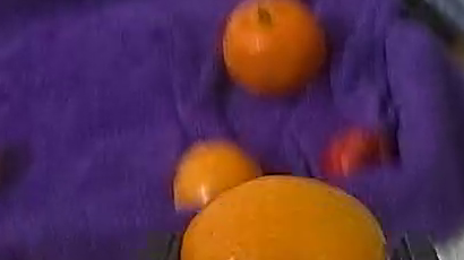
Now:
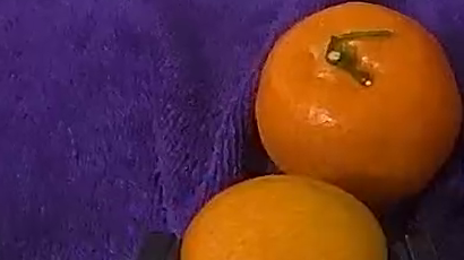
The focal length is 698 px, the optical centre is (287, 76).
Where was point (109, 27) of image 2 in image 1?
[142, 31]
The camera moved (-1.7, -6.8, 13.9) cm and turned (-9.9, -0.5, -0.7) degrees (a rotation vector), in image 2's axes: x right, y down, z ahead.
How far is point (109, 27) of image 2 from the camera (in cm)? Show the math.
In image 1: (142, 31)
Lens distortion: too large to triangulate
Depth ≈ 19.9 cm
